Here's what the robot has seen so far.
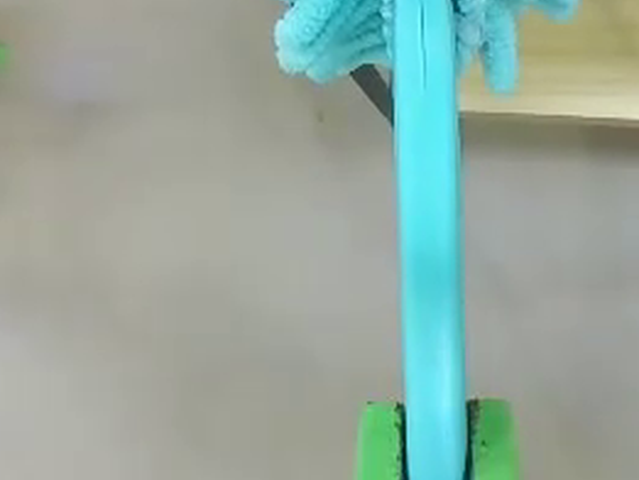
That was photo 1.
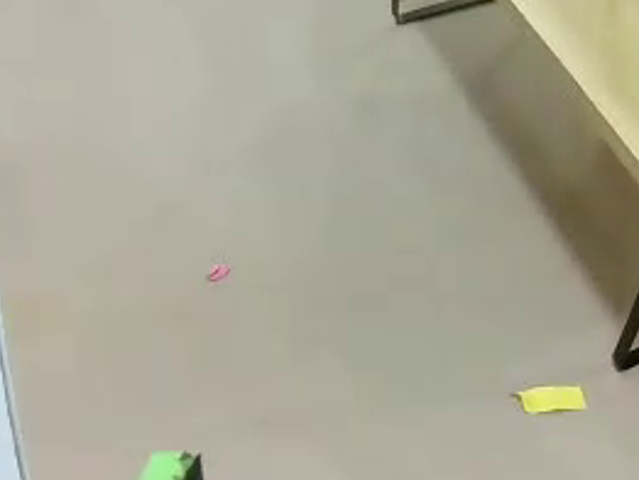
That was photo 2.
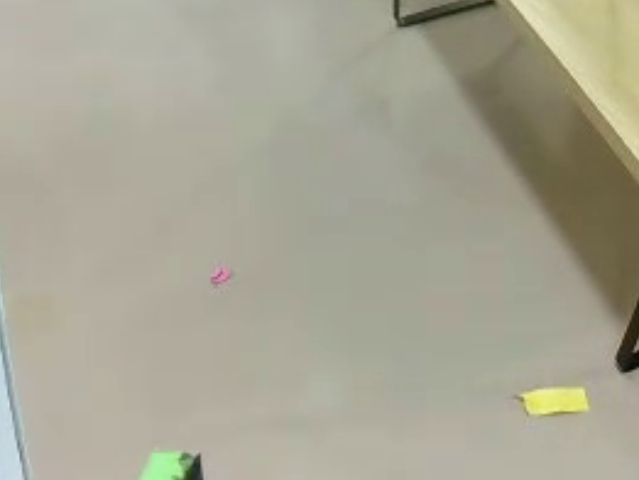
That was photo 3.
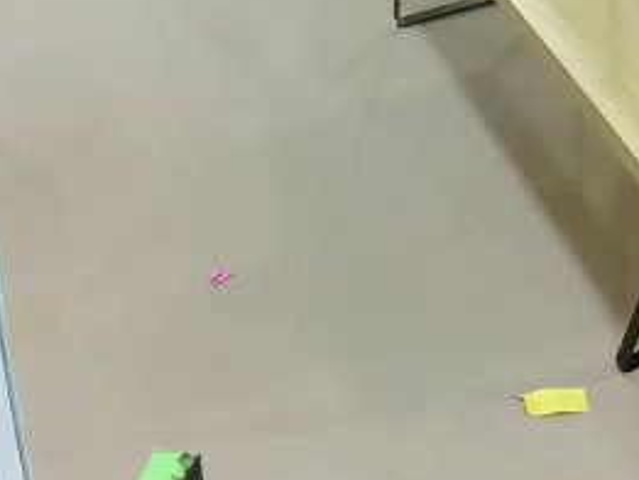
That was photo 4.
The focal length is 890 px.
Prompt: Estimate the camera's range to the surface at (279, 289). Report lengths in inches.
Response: 25.1 inches

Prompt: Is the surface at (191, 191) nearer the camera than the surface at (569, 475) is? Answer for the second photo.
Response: no

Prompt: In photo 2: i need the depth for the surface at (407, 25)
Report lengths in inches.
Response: 31.5 inches

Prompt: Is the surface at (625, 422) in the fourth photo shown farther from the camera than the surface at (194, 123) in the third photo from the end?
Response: no

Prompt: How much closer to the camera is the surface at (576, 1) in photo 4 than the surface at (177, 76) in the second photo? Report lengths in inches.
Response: 8.5 inches

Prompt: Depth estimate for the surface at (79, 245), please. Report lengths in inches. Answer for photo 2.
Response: 26.4 inches

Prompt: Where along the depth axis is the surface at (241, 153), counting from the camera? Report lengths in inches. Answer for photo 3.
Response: 28.4 inches

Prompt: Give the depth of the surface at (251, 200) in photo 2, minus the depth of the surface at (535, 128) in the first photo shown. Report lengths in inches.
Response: 6.1 inches

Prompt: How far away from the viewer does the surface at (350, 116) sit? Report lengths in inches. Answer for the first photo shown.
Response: 22.1 inches

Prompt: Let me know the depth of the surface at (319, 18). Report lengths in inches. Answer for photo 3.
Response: 32.2 inches

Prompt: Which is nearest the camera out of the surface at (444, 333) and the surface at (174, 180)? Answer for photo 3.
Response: the surface at (444, 333)

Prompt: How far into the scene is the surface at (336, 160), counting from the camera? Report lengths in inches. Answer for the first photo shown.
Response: 22.1 inches

